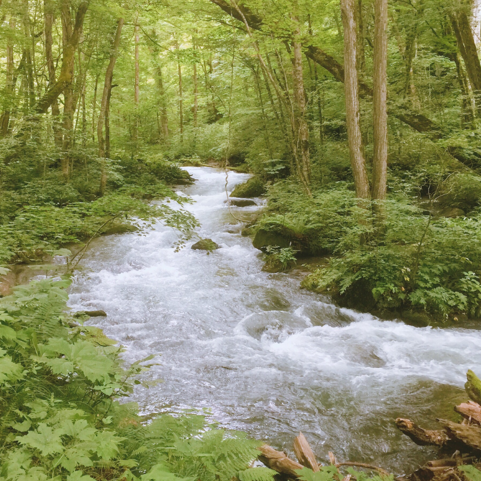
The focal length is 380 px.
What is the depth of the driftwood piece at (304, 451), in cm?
385.4
